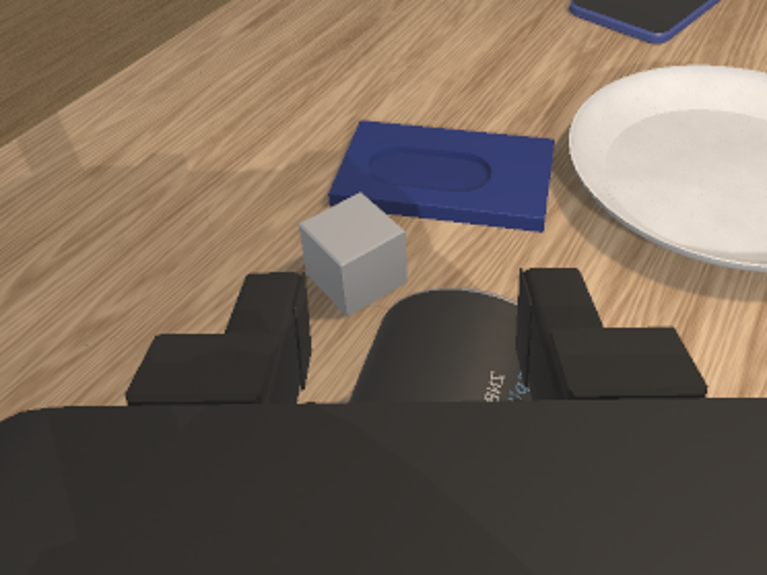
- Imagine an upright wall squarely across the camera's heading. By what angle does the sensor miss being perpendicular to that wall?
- about 43°
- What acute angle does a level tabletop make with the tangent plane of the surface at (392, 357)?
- about 36°
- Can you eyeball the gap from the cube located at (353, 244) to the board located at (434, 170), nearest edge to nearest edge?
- about 0.9 inches
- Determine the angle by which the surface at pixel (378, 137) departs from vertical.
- about 90°
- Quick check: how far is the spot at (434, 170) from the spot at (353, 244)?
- about 3.8 inches
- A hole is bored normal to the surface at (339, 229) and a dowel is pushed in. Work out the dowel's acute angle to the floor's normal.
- about 0°
